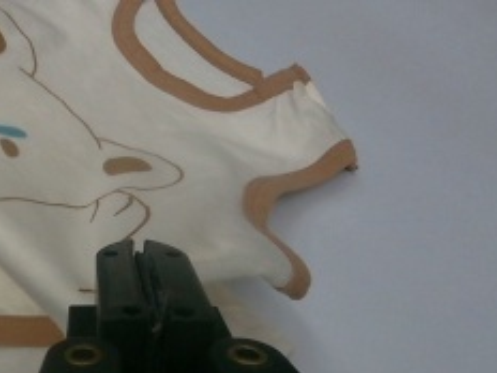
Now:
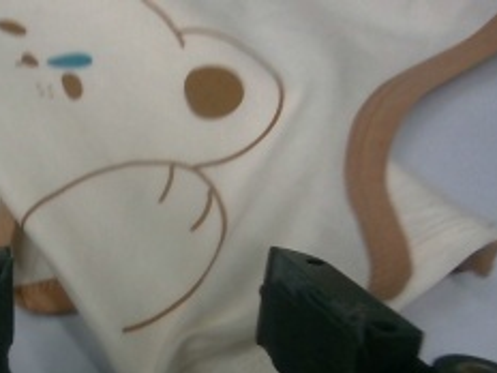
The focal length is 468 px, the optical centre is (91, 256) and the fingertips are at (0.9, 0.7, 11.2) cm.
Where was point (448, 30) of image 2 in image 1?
[299, 156]
